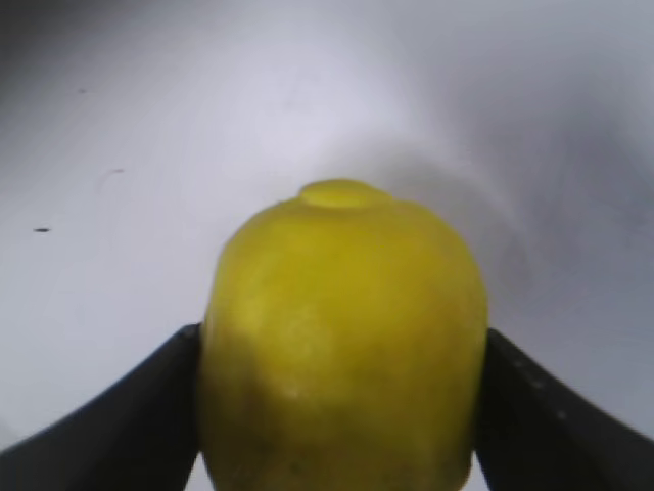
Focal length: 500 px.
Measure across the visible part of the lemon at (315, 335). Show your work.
True size ≈ 5.7 cm
Opposite edges: (202, 335), (484, 335)
Apparent size = 484 − 202 = 282 px
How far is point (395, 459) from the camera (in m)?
0.09
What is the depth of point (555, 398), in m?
0.09
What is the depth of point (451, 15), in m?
0.15
